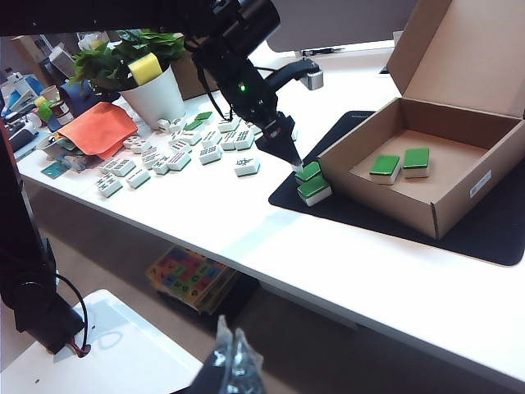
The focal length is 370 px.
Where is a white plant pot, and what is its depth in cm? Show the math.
Location: (156, 100)
Endpoints: (136, 112), (179, 89)
Span in the image = √((179 − 136)² + (112 − 89)²) = 49 px
True span ≈ 13.7 cm
Distance from the camera = focal length × true span ÷ span in the image = 370 × 13.7 ÷ 49 = 103.4 cm
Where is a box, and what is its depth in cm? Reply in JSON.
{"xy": [456, 65], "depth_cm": 57.1}
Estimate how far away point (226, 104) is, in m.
1.044
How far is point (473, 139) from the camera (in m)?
0.550
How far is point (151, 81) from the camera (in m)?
1.001
